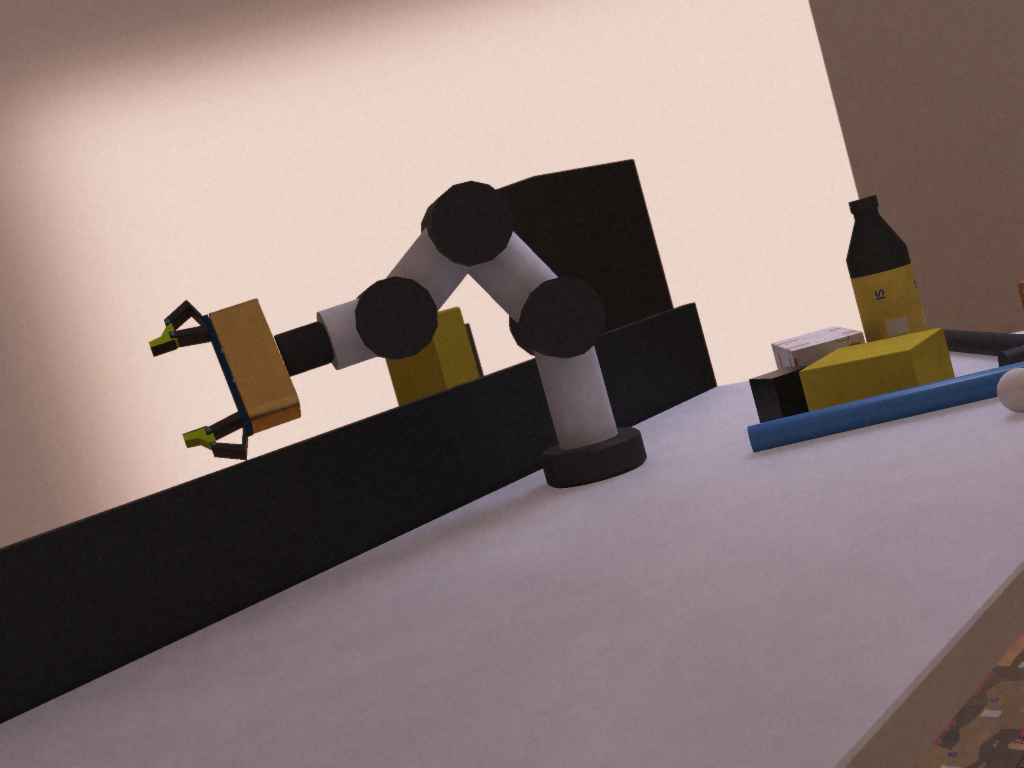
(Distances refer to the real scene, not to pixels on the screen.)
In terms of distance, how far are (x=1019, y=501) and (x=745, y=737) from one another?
32.3 centimetres

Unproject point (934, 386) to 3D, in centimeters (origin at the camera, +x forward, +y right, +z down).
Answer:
(109.4, 37.4, 0.2)

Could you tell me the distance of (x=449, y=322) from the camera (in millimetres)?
2378

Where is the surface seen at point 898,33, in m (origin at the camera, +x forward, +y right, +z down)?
(5.313, 1.659, -1.505)

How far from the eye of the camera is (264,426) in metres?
1.193

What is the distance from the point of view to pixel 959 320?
18.005 ft

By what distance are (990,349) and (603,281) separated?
249.1 cm

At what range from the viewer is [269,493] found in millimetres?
1131

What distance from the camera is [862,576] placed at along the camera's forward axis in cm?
69.2

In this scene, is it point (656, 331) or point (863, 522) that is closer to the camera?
point (863, 522)

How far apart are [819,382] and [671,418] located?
33.9 cm

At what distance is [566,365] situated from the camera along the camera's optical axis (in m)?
1.234

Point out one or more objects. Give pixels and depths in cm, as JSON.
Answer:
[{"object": "cube", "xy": [779, 394], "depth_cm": 126.0}]

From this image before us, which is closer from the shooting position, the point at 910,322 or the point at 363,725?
the point at 363,725

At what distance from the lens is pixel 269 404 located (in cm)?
117.2

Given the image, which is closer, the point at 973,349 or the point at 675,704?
the point at 675,704

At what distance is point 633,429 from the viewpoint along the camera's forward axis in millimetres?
1264

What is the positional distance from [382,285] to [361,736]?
61.8 centimetres
